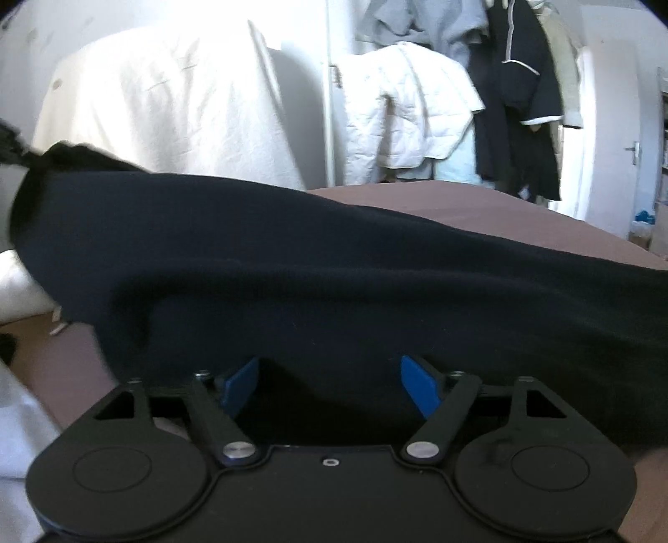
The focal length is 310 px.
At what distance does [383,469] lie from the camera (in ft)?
0.174

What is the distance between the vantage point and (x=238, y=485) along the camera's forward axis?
4.8cm

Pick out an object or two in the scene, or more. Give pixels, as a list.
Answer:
- sprawled black garment (334,268)

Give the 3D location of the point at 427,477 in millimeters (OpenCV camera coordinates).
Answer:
(19, 35, 50)

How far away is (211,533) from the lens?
37 millimetres

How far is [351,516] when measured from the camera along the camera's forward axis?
4.2cm

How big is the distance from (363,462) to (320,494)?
12 mm

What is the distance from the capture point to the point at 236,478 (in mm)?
50

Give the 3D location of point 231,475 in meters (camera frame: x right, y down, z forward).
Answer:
(-0.018, 0.035, 0.050)

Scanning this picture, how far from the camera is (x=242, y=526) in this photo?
0.128 ft

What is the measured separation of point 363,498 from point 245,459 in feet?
0.080

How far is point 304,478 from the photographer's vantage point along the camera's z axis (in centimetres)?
5.1

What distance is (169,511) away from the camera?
0.039 meters
